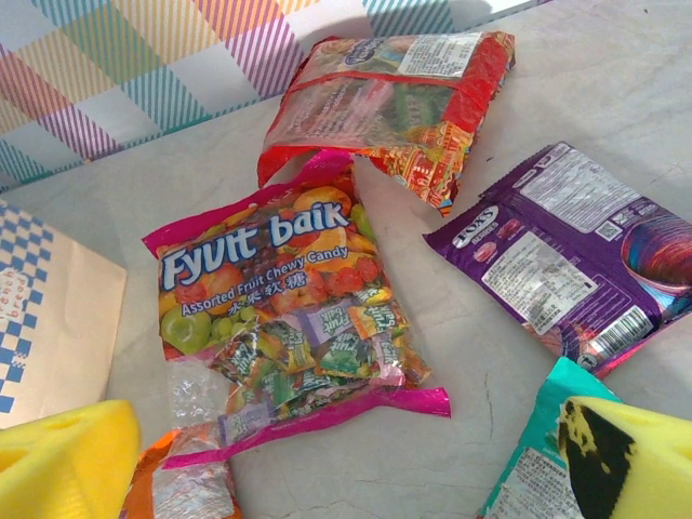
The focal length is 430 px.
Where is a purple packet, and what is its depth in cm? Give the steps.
Pixel: (568, 255)
Endpoints: (498, 181), (666, 326)
Apparent span = √((666 − 498)² + (326 − 181)²) = 222 px
Real span ≈ 15.8 cm
Distance from the camera = focal length × real span ÷ apparent span = 430 × 15.8 ÷ 222 = 30.6 cm
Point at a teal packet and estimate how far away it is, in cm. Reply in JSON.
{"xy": [529, 477], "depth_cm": 23.8}
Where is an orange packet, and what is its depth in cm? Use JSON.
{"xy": [163, 500], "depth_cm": 31.2}
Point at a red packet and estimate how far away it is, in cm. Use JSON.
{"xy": [395, 98], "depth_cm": 37.1}
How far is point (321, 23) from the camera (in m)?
0.484
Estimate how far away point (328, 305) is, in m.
0.312
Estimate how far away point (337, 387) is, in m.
0.297
